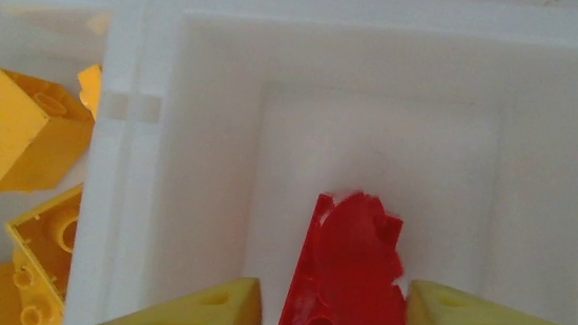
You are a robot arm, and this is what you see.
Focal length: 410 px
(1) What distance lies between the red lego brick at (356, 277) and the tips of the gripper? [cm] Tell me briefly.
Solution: The distance separating the red lego brick at (356, 277) from the fingertips is 2.7 centimeters.
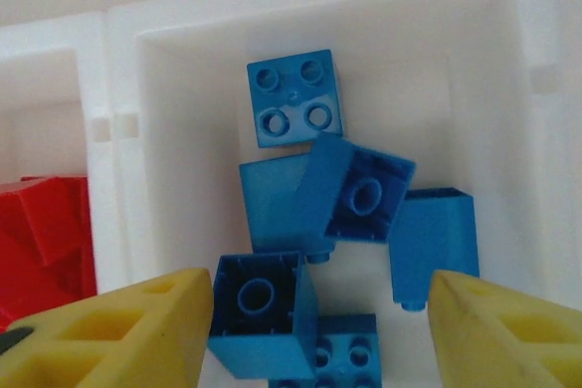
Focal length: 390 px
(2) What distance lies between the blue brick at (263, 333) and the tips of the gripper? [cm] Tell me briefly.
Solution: The distance separating the blue brick at (263, 333) from the fingertips is 4.8 centimeters.
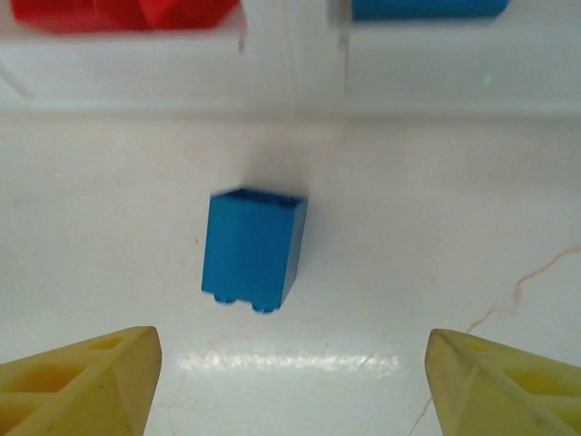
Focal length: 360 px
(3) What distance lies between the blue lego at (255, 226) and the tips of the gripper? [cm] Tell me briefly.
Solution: The distance separating the blue lego at (255, 226) from the fingertips is 4.7 centimeters.
